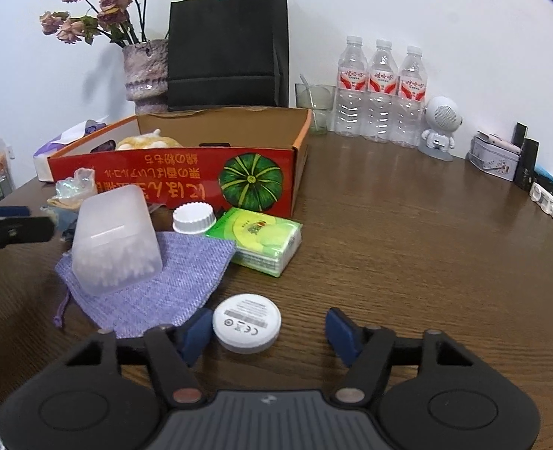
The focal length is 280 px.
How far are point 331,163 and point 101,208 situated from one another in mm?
327

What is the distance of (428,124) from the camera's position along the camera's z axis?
1.673 feet

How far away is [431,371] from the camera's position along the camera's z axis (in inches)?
2.31

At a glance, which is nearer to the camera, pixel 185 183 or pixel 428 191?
pixel 185 183

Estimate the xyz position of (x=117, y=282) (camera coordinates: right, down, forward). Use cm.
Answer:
(-11.0, 3.8, 16.6)

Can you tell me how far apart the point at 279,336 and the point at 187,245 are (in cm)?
9.2

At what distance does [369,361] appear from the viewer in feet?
0.23

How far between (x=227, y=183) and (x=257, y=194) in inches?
1.20

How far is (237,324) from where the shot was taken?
135 mm

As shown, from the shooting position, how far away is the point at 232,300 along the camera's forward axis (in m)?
0.14

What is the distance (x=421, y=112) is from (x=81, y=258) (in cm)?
61.2

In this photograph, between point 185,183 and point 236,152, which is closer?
point 236,152

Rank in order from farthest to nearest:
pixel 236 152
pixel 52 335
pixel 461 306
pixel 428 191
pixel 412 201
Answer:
pixel 428 191 > pixel 412 201 > pixel 236 152 > pixel 461 306 > pixel 52 335

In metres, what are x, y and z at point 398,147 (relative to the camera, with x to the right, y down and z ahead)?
(0.257, -0.167, 0.532)

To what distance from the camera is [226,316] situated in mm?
136

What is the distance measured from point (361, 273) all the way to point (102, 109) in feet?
3.13

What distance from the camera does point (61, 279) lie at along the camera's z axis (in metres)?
0.19

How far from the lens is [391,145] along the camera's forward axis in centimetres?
54.5

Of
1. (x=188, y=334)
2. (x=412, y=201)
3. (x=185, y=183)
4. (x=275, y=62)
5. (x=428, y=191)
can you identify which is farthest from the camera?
(x=275, y=62)

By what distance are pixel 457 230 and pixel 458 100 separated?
0.42 meters

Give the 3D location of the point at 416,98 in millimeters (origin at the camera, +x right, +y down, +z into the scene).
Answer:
(284, -264, 474)

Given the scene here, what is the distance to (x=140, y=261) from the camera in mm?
169

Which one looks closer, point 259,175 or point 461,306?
point 461,306
